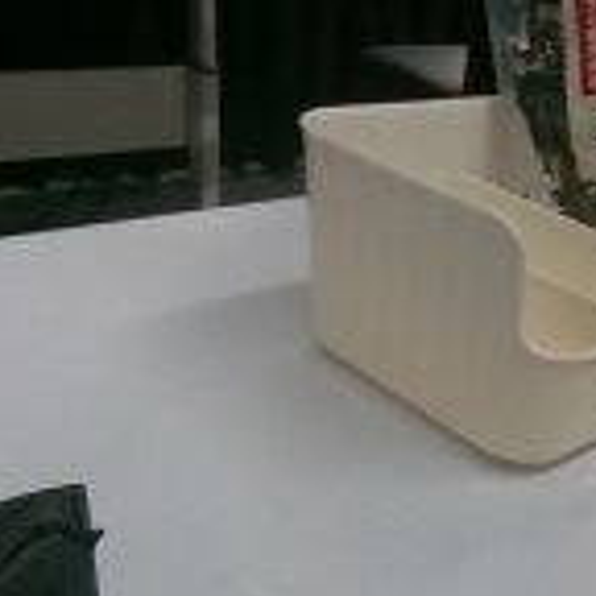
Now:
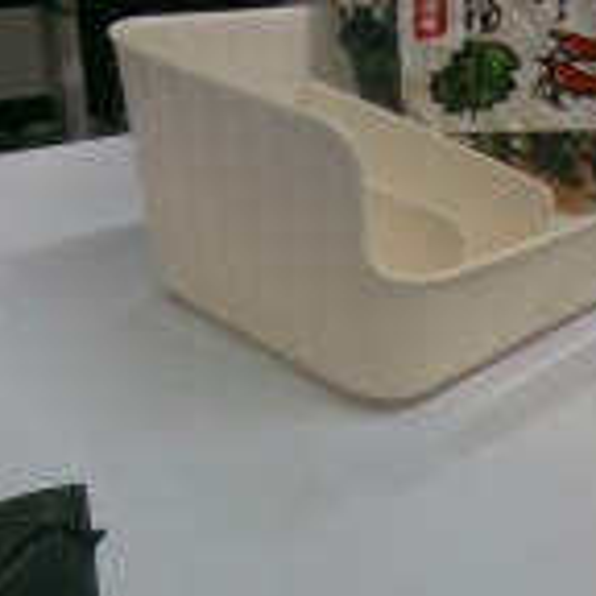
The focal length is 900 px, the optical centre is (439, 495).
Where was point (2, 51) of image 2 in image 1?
[148, 106]
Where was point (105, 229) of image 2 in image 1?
[266, 288]
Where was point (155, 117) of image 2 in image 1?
[333, 197]
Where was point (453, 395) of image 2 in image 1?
[581, 462]
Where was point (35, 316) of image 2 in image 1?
[207, 365]
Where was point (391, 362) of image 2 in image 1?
[530, 429]
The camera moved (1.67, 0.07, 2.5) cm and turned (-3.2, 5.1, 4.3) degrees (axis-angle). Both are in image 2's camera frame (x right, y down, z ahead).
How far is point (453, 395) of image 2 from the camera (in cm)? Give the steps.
Same point in image 1: (581, 462)
Lens distortion: small
Corrected for the turn = (581, 462) rotated by (3.2, -5.1, -4.3) degrees = (496, 405)
Shift in x = 496 - 453 = 43 px
Pixels from centre = 496 - 439 = 57 px
Depth = (focal length * move right - pixels from centre * move ahead) / shift = (900 * 1.67 - 57 * 2.5) / 43 = (1503 - 142.5) / 43 = 1360.5 / 43 = 31.6 cm
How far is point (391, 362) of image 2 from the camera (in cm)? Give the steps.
Same point in image 1: (530, 429)
Lens distortion: small
Corrected for the turn = (530, 429) rotated by (3.2, -5.1, -4.3) degrees = (443, 375)
Shift in x = 443 - 391 = 52 px
Pixels from centre = 443 - 439 = 4 px
Depth = (focal length * move right - pixels from centre * move ahead) / shift = (900 * 1.67 - 4 * 2.5) / 52 = (1503 - 10) / 52 = 1493 / 52 = 28.7 cm
